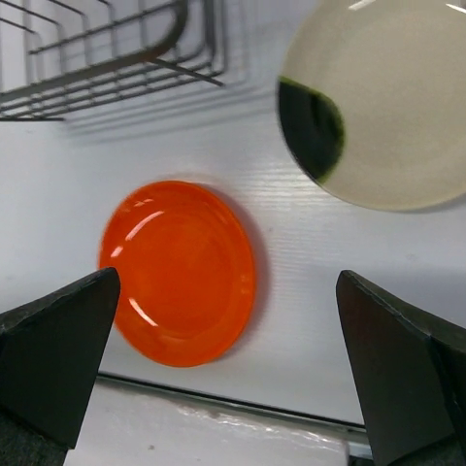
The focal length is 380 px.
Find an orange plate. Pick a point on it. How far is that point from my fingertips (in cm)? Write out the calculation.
Where the fingertips would meet: at (225, 279), depth ≈ 14.9 cm
Orange plate: at (177, 247), depth ≈ 31.8 cm
Forward = object depth - fingertip depth = 31.8 - 14.9 = 16.9 cm
Right of the fingertips ≈ -4.7 cm
Down from the fingertips ≈ -0.5 cm
Distance = √(forward² + right² + down²) = √(16.9² + (-4.7)² + (-0.5)²) = 17.5 cm
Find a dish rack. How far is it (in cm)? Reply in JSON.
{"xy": [53, 58], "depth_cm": 37.6}
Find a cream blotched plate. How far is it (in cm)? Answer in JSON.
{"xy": [410, 97], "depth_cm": 24.2}
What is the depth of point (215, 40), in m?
0.301
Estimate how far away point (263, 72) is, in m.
0.285
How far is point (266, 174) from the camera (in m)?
0.287
